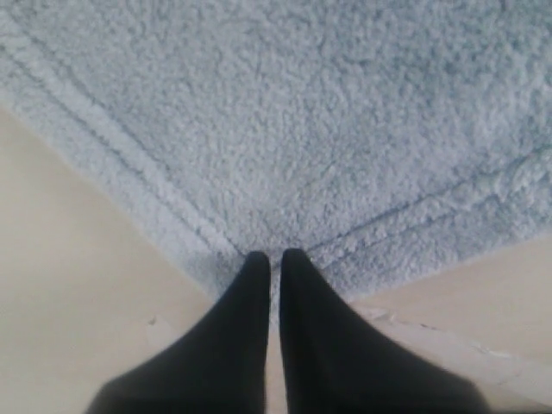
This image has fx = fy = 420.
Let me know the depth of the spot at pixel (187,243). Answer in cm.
approximately 13.1 cm
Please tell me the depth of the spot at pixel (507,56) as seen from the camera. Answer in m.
approximately 0.086 m
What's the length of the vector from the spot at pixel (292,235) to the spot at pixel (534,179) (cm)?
approximately 6.2 cm
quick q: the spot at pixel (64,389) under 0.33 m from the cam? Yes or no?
yes
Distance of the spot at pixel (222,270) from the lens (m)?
approximately 0.136 m
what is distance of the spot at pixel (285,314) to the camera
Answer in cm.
approximately 10.1 cm
